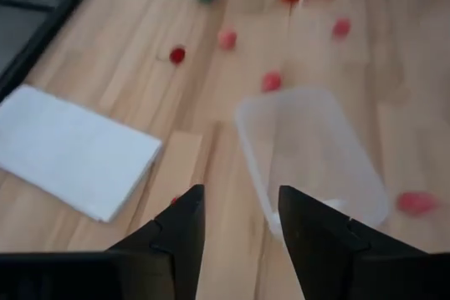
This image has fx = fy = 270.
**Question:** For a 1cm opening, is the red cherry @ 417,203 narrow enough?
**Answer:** no

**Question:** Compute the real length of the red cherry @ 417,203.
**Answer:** Approximately 5.0cm.

